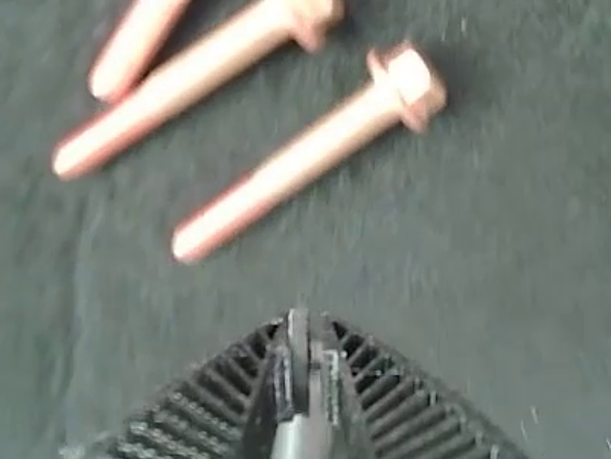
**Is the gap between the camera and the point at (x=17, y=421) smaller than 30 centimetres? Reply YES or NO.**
YES

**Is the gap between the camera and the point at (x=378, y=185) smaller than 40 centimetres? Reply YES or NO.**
YES

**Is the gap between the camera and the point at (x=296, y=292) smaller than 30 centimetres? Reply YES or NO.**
YES

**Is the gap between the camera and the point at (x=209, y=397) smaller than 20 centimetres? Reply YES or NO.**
YES

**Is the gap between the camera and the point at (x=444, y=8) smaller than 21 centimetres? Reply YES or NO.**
YES

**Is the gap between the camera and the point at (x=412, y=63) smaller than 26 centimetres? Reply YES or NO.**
YES

